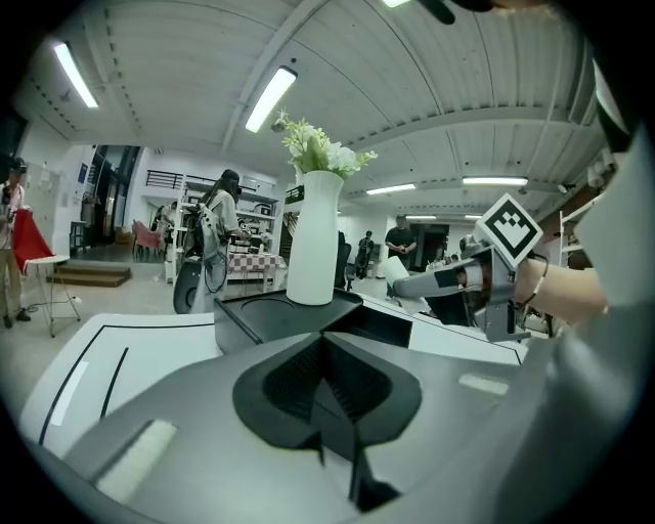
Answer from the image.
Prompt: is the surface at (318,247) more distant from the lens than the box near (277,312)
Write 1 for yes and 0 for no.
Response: 1

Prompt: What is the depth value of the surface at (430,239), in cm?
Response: ~441.1cm.

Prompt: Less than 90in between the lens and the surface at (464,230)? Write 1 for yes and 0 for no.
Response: 0

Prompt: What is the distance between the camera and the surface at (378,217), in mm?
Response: ~4885mm.

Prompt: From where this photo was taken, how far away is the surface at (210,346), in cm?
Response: ~19.6cm.

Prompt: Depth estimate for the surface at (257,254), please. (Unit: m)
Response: ~1.737m.

